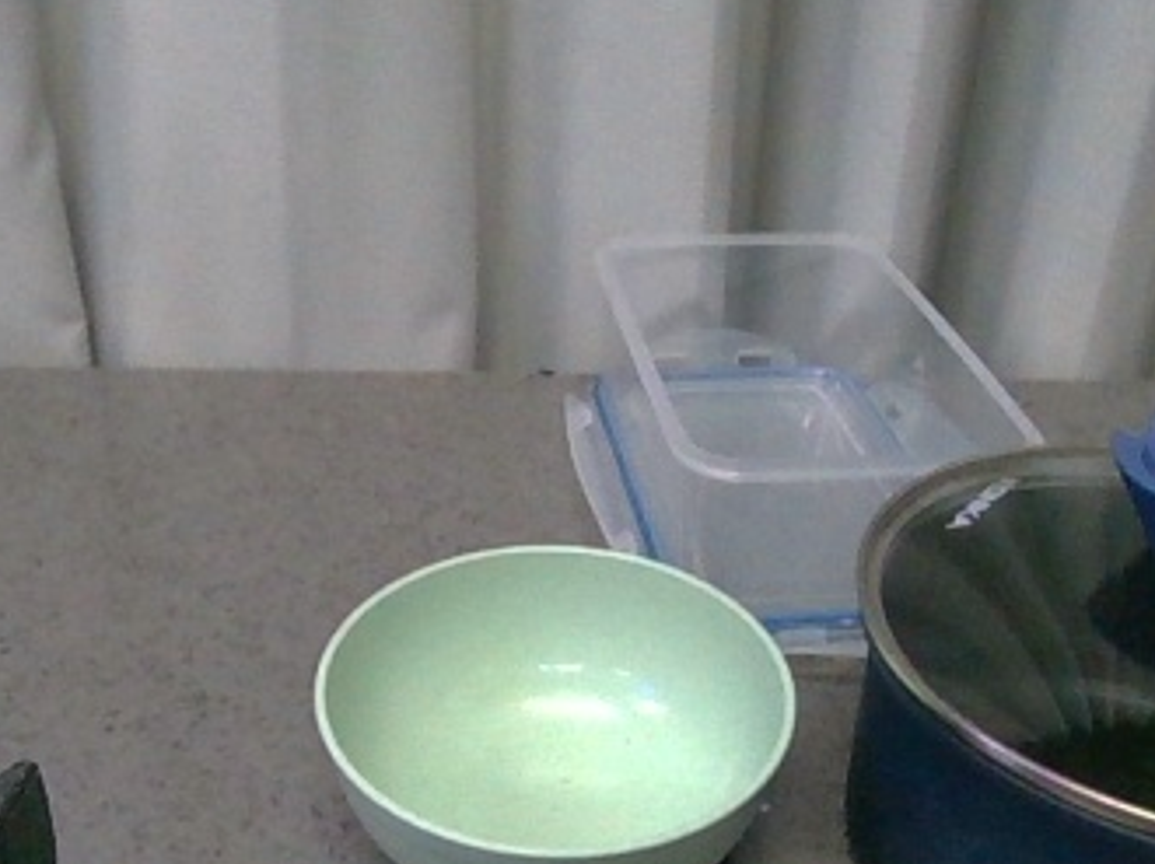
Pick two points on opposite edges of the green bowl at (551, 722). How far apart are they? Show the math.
Real span ≈ 13.0 cm
Edge pixels: (323, 734), (789, 734)
Span in pixels = 789 - 323 = 466 px
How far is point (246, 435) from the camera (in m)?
0.652
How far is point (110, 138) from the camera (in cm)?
65.2
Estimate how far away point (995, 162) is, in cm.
68.5
